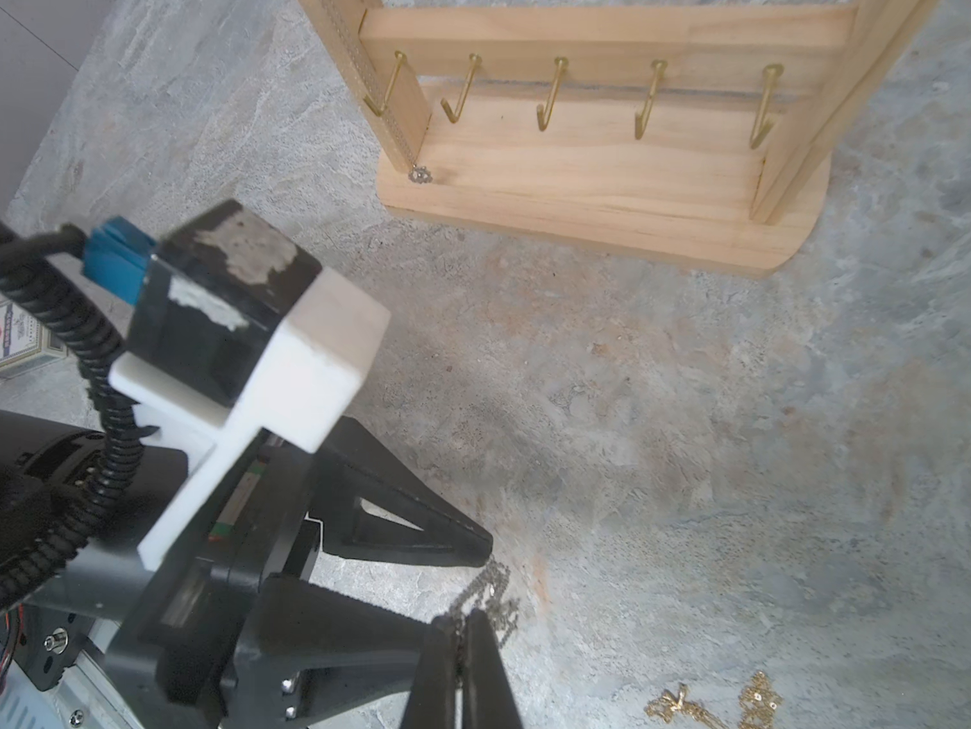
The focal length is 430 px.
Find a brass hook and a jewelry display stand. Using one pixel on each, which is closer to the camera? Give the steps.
Brass hook: pixel (562, 61), depth ≈ 18.6 cm
Jewelry display stand: pixel (533, 149), depth ≈ 27.1 cm
Comparison: 18.6 < 27.1
Closer: brass hook
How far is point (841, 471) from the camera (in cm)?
20.7
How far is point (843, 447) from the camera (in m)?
0.208
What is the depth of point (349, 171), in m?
0.324
